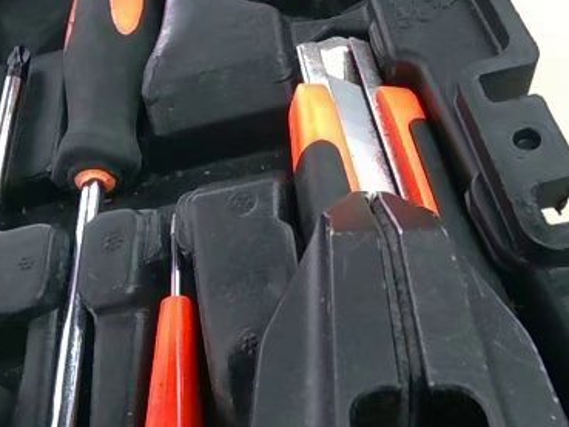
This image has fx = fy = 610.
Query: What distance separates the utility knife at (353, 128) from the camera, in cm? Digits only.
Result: 11.9
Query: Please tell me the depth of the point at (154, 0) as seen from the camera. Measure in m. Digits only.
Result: 0.171
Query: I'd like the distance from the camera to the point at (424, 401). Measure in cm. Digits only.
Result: 5.8
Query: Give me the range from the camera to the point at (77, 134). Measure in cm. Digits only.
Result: 13.7
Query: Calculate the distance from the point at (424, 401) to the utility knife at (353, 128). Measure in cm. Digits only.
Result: 7.1
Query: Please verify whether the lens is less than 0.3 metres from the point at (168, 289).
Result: yep
